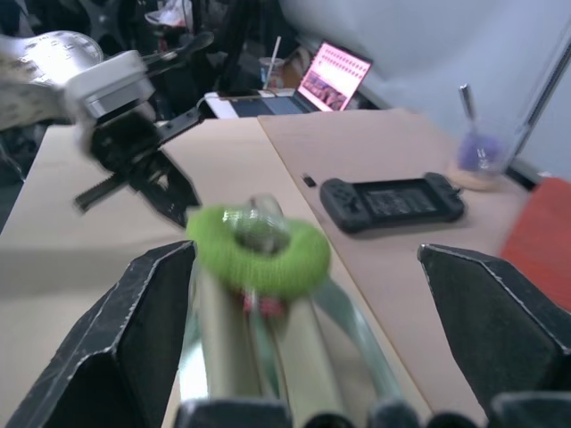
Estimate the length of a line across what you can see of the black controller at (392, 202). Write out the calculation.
Physical size ~ 19.8 cm
Edges: (325, 206), (461, 199)
Apparent size = sqrt((461 - 325)**2 + (206 - 199)**2) = 136 px
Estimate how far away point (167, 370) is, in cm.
7.5
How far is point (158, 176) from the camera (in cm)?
27.4
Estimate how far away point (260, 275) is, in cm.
18.7
